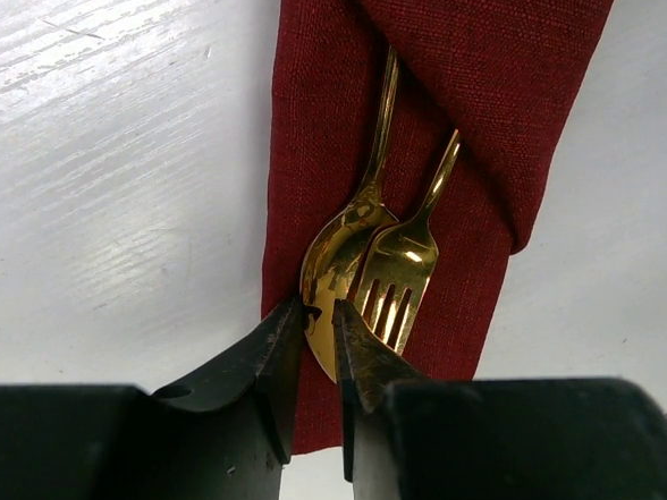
Pixel x=74, y=322 has a depth from the camera of 16 cm.
The spoon seen at x=337, y=257 appears at a camera distance of 14 cm.
Pixel x=459, y=8 is at a depth of 11 cm.
Of pixel x=202, y=66 and pixel x=633, y=89, the camera is farther from pixel x=633, y=89.
The distance between the camera and pixel x=10, y=109 comes out to 12 cm.
Between pixel x=663, y=91 and pixel x=128, y=157, the one that comes first in depth is pixel x=128, y=157.
Taking depth into account, pixel x=10, y=109 and pixel x=202, y=66 are 5 cm apart.
